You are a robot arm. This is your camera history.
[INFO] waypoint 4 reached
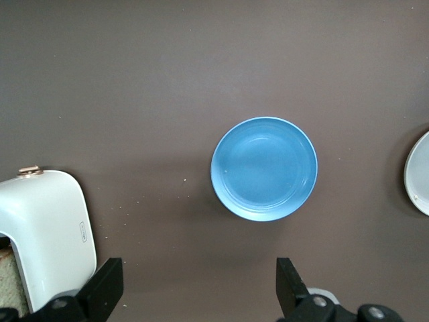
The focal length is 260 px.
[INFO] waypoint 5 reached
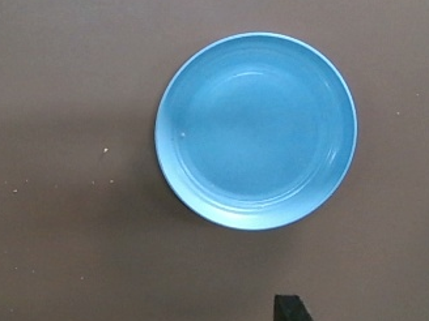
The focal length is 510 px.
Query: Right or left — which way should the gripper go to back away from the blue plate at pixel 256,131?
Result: left
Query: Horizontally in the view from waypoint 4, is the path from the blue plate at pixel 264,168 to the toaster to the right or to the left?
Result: left
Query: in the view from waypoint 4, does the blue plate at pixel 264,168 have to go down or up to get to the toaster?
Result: down
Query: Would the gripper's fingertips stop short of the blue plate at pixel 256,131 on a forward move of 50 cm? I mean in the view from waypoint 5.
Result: no
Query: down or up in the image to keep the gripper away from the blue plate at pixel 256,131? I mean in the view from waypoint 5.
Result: down
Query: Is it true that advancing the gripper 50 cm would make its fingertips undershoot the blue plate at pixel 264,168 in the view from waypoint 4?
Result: no
